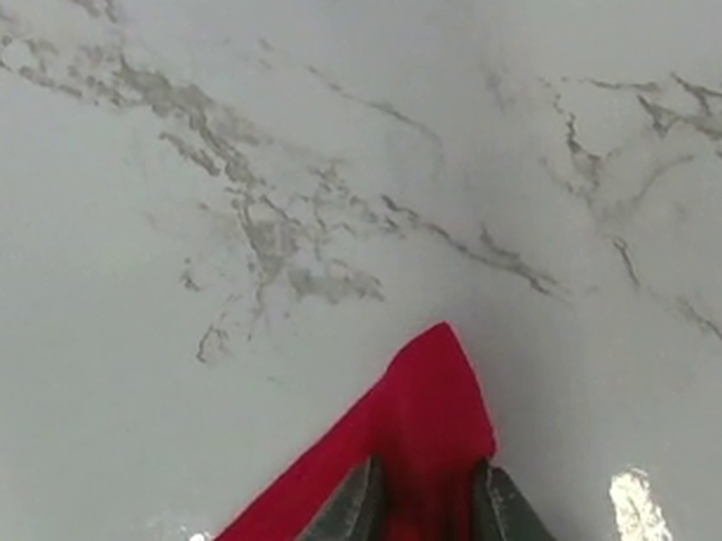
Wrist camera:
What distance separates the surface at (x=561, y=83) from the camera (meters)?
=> 0.149 meters.
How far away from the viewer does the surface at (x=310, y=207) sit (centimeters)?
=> 15.4 centimeters.
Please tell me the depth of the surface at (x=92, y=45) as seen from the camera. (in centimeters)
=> 16.0 centimeters.
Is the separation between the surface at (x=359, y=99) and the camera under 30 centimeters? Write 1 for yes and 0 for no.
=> 1
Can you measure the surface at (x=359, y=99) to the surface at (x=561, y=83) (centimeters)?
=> 3.3 centimeters.
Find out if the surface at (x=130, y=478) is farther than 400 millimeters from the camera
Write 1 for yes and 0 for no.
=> 0
